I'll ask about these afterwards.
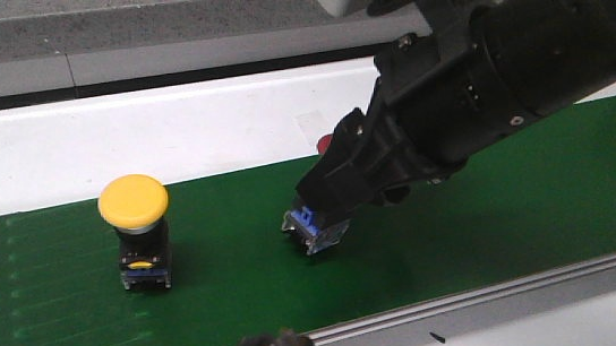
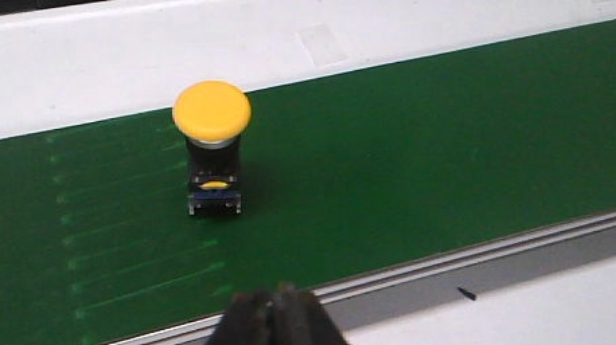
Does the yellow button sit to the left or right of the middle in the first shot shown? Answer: Left.
